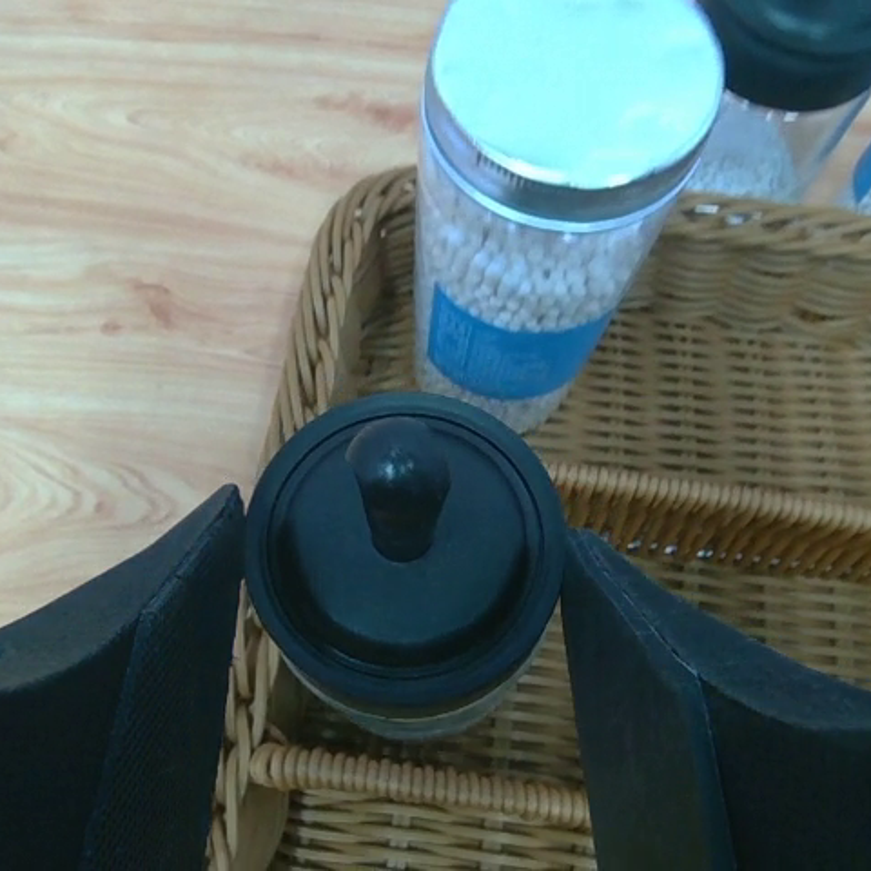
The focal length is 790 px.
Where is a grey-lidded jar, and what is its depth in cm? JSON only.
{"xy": [572, 82], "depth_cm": 14.6}
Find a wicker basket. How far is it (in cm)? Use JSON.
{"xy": [866, 427], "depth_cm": 28.5}
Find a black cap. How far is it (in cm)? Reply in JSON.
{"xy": [808, 49], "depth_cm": 22.0}
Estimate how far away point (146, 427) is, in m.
0.29
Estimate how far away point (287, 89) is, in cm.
35.2
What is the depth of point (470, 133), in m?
0.14
